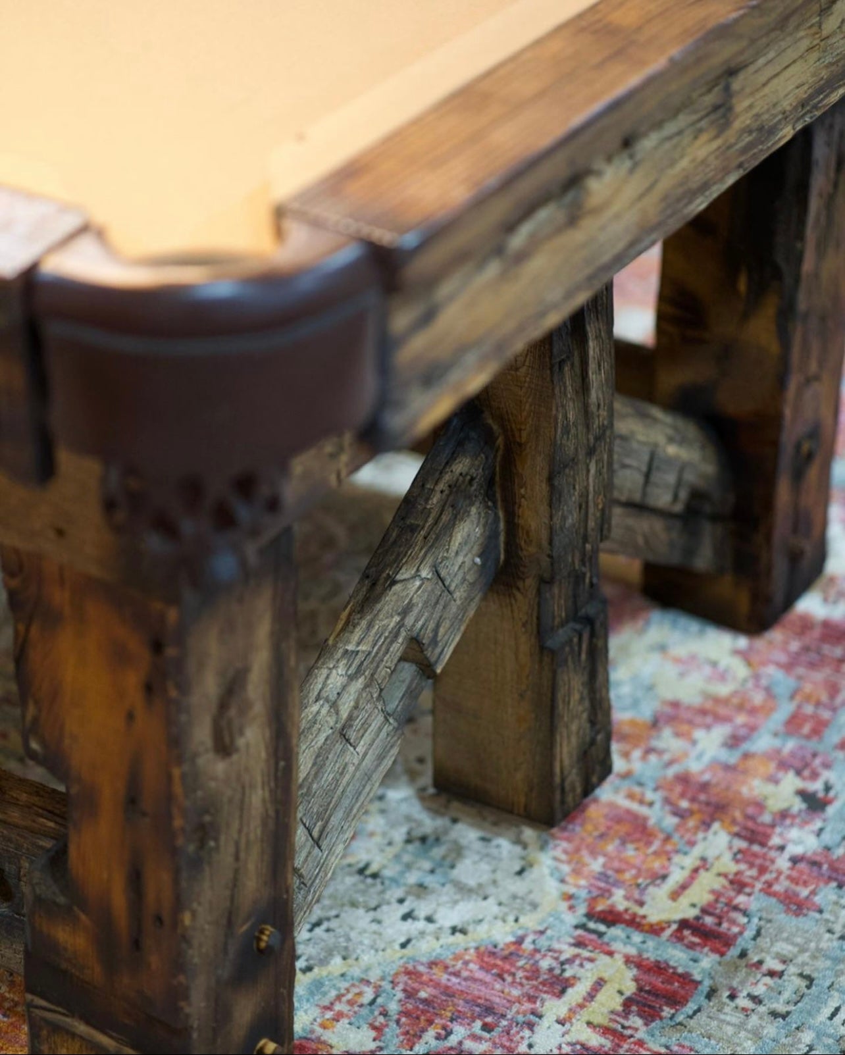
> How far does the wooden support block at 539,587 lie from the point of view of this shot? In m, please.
2.14
